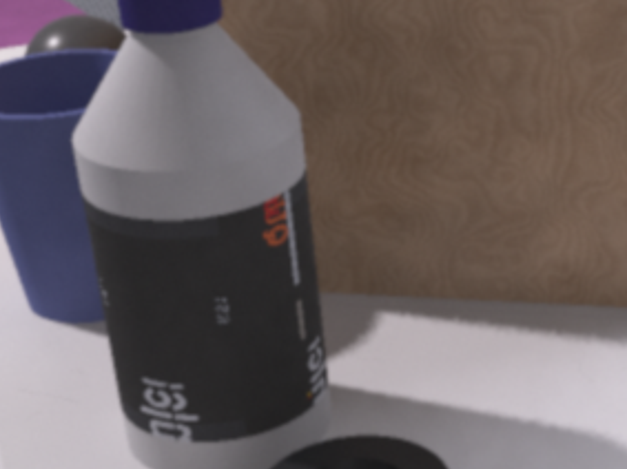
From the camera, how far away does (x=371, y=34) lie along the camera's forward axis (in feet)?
1.897

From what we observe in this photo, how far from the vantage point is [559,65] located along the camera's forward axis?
56.3 cm

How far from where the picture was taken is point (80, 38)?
30.66 inches

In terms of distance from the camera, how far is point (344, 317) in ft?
2.016

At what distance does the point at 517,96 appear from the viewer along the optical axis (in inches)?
22.55

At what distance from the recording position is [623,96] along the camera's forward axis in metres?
0.561

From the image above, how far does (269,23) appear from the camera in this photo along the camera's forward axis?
0.588 m

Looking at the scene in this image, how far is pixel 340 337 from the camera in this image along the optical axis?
0.601 metres

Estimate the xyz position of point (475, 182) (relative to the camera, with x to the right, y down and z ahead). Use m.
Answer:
(0.060, -0.020, 0.592)

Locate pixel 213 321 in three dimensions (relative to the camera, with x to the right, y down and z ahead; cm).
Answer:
(-3.0, 2.7, 49.7)

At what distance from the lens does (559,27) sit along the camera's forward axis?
1.828ft
